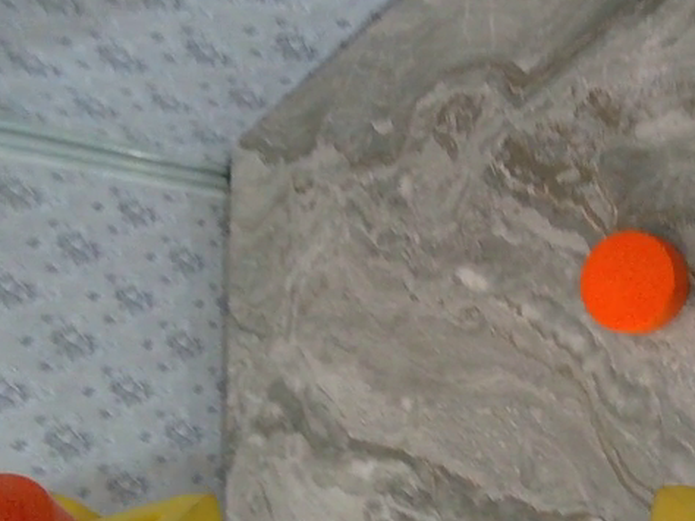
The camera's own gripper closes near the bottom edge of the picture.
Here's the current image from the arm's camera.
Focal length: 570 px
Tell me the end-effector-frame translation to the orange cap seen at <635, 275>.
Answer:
It's 101 mm right, 37 mm down and 191 mm forward in the gripper's frame.
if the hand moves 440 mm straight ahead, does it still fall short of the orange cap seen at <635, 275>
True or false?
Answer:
False.
